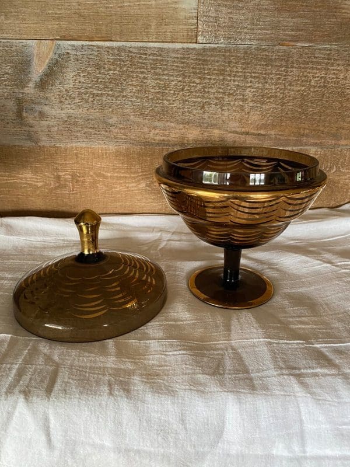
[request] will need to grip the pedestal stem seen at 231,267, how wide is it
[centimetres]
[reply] 1.4cm
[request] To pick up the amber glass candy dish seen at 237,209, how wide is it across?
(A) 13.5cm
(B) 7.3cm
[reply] (A) 13.5cm
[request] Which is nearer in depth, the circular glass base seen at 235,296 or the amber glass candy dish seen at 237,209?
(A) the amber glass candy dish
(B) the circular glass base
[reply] (A) the amber glass candy dish
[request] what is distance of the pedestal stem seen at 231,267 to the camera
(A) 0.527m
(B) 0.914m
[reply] (A) 0.527m
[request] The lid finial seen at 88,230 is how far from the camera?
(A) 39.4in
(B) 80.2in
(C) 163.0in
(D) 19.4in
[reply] (D) 19.4in
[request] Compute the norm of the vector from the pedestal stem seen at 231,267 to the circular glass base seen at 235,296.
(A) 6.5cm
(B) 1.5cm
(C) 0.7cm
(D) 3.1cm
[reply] (D) 3.1cm
